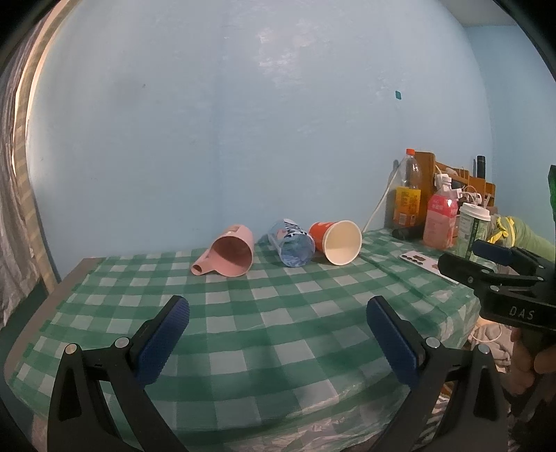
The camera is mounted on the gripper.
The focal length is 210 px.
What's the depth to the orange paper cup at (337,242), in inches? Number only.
18
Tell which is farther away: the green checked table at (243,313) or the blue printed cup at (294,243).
blue printed cup
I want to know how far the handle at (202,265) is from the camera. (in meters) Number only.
0.35
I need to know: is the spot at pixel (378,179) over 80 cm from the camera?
nope
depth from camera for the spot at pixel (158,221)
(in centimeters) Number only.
43
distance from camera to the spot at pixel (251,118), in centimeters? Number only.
43
